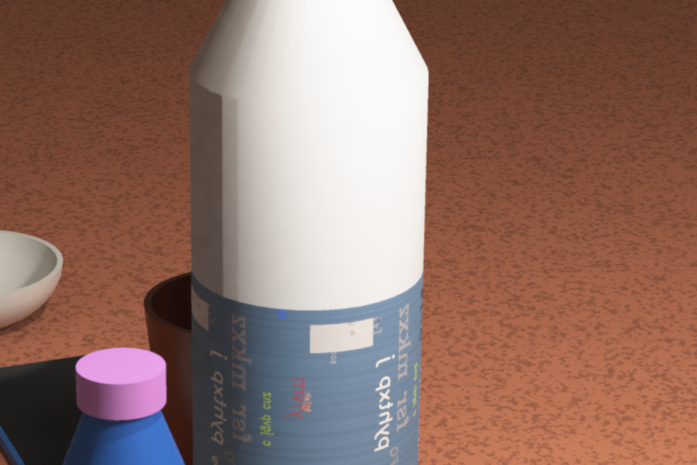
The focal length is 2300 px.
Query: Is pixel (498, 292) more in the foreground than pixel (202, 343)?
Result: No
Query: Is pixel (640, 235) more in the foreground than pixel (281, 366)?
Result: No
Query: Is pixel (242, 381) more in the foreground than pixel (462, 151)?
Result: Yes
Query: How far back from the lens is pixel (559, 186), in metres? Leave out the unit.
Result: 1.43
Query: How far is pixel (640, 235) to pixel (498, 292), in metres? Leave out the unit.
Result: 0.13
